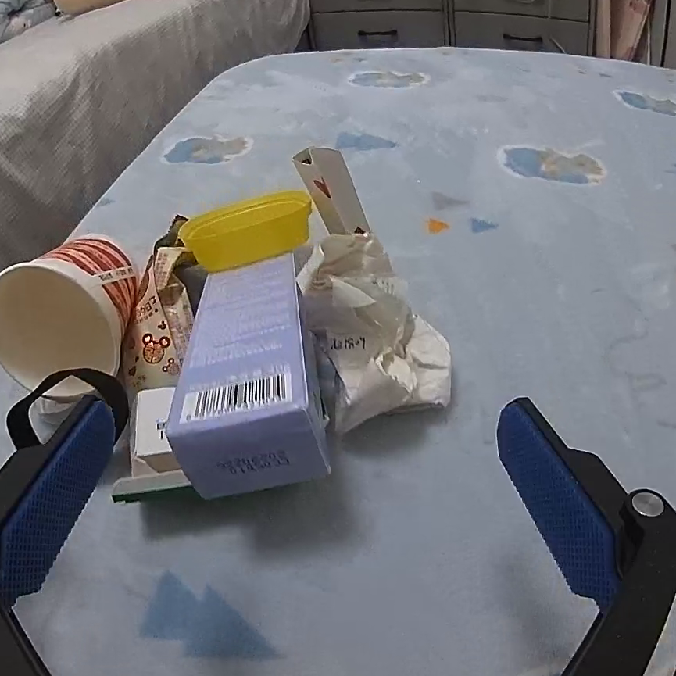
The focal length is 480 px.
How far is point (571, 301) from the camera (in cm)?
23.3
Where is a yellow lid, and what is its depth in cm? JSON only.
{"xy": [248, 228], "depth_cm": 23.2}
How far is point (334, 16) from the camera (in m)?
1.422
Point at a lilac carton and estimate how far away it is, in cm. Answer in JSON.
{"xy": [248, 369], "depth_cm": 15.0}
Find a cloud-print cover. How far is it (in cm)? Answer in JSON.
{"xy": [581, 228], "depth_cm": 27.4}
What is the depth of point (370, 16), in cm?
139.3
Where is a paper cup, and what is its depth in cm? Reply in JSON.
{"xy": [57, 314], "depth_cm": 19.7}
